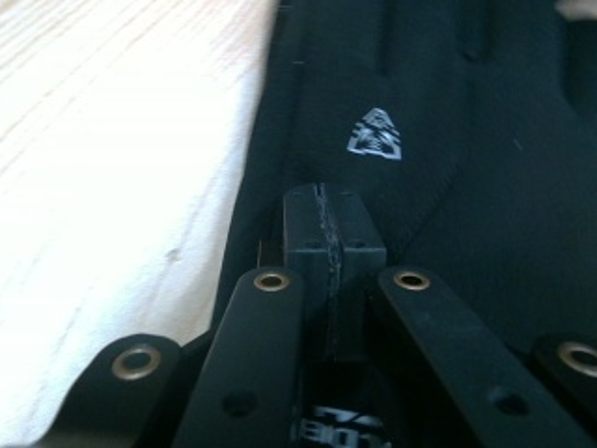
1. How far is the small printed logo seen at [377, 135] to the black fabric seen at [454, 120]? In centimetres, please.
3.1
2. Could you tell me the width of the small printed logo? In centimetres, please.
1.4
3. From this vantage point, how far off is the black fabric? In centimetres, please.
13.4
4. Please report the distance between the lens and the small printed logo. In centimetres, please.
12.3
